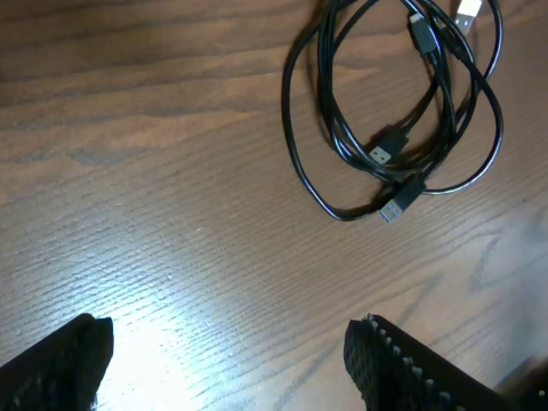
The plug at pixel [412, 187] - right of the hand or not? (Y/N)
Y
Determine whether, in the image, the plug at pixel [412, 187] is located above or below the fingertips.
above
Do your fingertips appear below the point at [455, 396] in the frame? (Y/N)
N
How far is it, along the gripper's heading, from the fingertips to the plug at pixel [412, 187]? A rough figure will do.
177 mm
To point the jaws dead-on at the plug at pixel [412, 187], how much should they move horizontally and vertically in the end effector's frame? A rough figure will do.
133 mm to the right, then 34 mm down
